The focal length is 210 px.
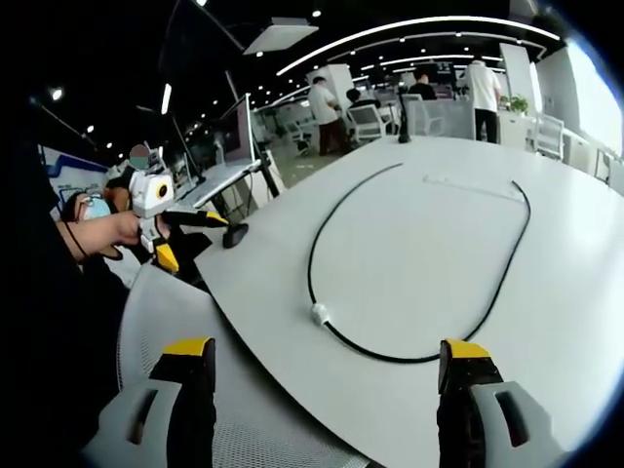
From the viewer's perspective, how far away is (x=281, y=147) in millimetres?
4736

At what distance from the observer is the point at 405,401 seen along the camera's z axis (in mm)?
157

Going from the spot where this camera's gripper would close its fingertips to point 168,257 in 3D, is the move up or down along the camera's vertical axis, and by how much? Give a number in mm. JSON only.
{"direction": "up", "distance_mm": 39}

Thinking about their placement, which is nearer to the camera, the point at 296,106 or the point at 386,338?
the point at 386,338

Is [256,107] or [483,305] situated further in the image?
[256,107]

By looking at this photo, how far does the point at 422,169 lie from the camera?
22.88 inches

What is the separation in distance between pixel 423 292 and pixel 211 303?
394mm

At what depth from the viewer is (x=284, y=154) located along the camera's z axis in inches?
184.53

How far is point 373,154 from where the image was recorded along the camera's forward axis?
82.5 cm

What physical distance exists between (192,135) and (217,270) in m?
5.040

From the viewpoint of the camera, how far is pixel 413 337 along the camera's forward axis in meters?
0.215

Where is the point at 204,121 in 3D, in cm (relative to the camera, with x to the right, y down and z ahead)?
(-275.2, -287.3, 375.1)

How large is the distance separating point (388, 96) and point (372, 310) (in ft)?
12.554

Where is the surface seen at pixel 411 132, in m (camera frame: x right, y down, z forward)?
(0.559, -0.667, 1.040)

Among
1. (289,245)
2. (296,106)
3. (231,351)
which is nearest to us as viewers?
(231,351)

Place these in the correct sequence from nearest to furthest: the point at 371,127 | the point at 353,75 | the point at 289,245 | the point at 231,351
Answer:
the point at 231,351
the point at 289,245
the point at 371,127
the point at 353,75

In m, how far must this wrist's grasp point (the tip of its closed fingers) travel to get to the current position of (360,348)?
0.129

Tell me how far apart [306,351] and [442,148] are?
0.888 meters

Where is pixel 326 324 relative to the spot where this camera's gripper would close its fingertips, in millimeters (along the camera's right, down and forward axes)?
(4, 49, 139)

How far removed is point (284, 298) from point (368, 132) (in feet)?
9.473

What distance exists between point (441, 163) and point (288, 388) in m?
0.744

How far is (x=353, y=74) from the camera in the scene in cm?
351.8

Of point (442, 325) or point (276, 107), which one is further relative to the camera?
point (276, 107)

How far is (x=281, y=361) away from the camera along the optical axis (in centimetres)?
24.1

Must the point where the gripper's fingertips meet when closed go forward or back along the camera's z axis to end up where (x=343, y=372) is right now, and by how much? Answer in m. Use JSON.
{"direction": "forward", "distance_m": 0.083}

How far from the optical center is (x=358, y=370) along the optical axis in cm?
20.5

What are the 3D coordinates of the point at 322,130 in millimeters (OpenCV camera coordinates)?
(43, -1999, 3323)
